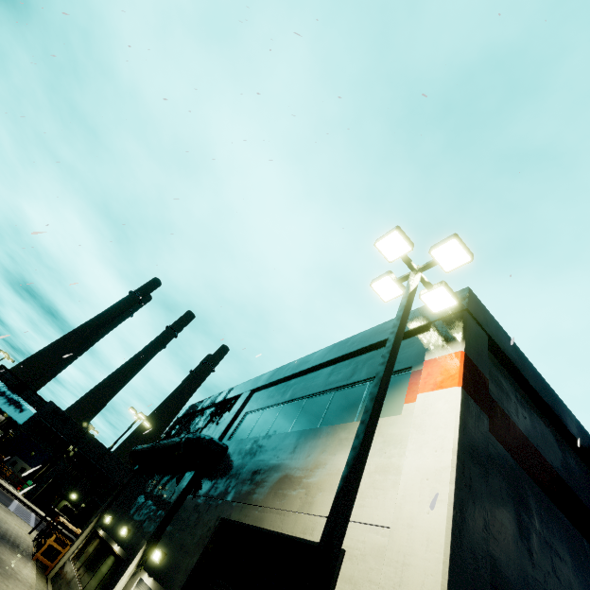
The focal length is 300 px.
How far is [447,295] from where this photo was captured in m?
7.39

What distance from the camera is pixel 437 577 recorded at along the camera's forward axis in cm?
385

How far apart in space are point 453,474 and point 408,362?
3.51 m

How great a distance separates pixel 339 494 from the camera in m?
3.70

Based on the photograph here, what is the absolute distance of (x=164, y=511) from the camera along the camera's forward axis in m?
11.5

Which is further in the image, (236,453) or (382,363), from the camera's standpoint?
(236,453)

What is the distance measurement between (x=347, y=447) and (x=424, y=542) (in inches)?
119

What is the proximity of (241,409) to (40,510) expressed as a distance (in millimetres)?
44156

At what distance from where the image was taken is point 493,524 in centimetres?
512

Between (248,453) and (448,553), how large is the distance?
7.99 m

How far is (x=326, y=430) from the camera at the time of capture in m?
8.36

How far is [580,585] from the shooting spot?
5.93m

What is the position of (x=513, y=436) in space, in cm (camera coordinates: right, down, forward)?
(491, 320, 684)

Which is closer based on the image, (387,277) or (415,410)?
(415,410)

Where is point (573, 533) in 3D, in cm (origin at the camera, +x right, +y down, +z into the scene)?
(604, 520, 663)

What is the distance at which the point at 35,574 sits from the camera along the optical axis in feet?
47.5

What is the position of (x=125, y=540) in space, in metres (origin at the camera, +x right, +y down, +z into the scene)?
(-7.13, 10.36, 12.72)

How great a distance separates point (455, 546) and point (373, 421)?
188 cm

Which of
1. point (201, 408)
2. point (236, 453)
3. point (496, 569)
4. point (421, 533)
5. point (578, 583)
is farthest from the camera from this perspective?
point (201, 408)

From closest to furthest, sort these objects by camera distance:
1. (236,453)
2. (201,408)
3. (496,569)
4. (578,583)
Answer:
(496,569)
(578,583)
(236,453)
(201,408)

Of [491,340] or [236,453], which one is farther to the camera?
[236,453]

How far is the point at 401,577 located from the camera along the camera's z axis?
4.13m

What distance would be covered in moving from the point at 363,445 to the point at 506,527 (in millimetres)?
3593
